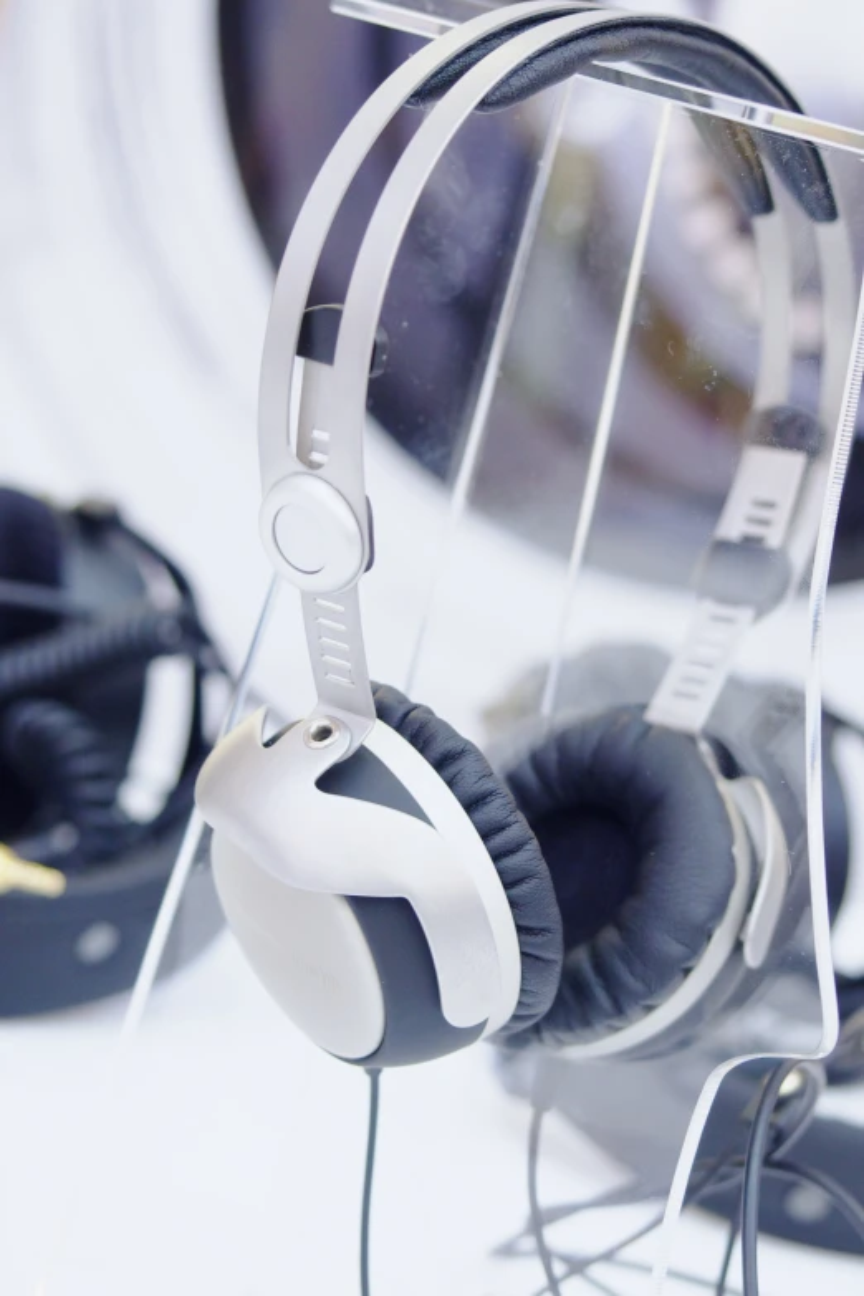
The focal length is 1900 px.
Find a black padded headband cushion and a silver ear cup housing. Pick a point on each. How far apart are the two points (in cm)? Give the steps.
Black padded headband cushion: pixel (672, 63), depth ≈ 44.2 cm
Silver ear cup housing: pixel (360, 891), depth ≈ 40.3 cm
Gap across the image ≈ 20.1 cm
Depth gap = 44.2 − 40.3 = 3.9 cm
Straight-line distance = √(gap across the image² + depth gap²) = √(20.1² + 3.9²) = 20.5 cm
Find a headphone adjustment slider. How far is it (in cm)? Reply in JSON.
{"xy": [313, 535], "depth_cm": 39.4}
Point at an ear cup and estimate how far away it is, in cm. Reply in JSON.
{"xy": [497, 843], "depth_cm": 41.2}
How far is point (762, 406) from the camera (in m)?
0.48
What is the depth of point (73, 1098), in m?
0.56
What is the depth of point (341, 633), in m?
0.41
